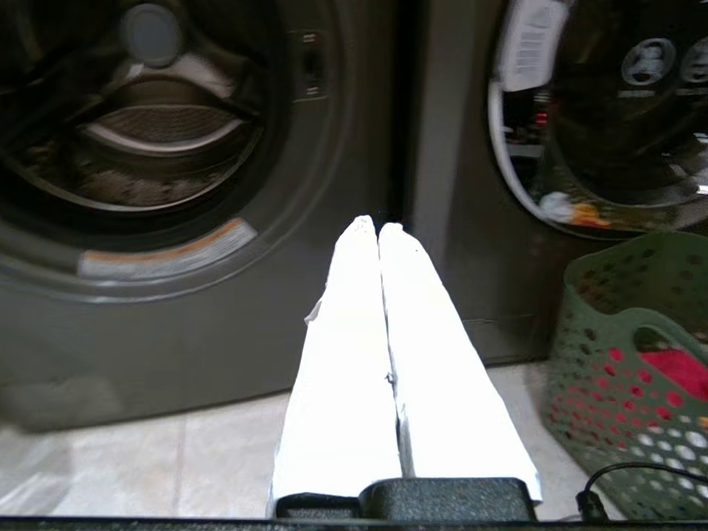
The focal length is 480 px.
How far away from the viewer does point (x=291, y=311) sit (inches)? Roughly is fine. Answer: ~30in
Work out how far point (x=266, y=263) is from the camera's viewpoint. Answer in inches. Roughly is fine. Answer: ~27in
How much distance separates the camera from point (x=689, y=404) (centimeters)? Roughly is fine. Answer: ~55cm
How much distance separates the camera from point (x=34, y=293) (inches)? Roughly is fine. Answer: ~24in
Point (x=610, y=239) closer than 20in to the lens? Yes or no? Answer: No
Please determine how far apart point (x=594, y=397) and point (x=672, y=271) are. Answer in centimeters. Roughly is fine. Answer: ~26cm
